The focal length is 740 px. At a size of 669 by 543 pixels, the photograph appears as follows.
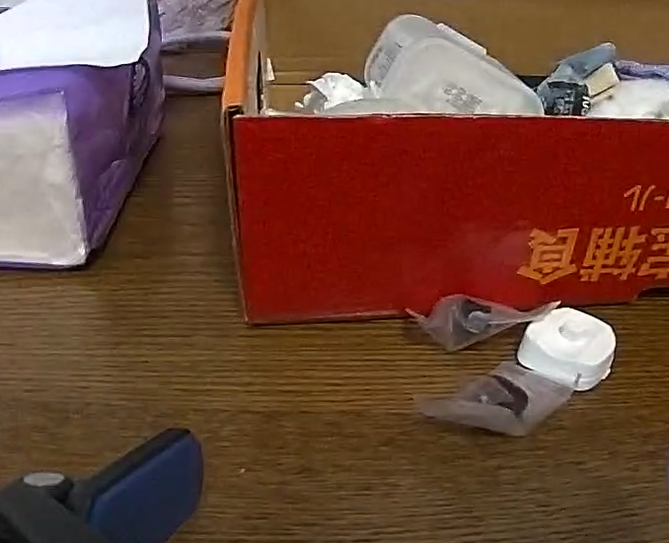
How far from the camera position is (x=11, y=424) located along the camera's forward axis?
0.195 meters

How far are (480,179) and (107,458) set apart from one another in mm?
129

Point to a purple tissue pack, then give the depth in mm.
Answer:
[10,172], 235 mm

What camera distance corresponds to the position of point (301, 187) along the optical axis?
204 mm

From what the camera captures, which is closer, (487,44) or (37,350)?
(37,350)

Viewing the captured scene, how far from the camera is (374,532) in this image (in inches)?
6.59

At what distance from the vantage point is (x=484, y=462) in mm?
185

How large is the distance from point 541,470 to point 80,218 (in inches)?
6.74

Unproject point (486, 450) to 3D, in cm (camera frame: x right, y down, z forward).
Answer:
(4.0, 4.8, 19.0)

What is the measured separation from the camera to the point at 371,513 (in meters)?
0.172

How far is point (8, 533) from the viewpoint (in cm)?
8.6

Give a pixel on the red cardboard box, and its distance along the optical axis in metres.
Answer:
(622,222), 0.219 metres

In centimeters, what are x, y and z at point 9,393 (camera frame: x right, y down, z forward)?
(-9.9, 3.6, 20.5)

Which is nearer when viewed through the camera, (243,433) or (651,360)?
(243,433)

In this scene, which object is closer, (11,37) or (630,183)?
(630,183)

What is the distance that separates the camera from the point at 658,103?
0.276 meters

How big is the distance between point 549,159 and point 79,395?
0.153 m

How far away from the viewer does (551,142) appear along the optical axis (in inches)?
7.87

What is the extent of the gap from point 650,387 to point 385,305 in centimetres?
8.6
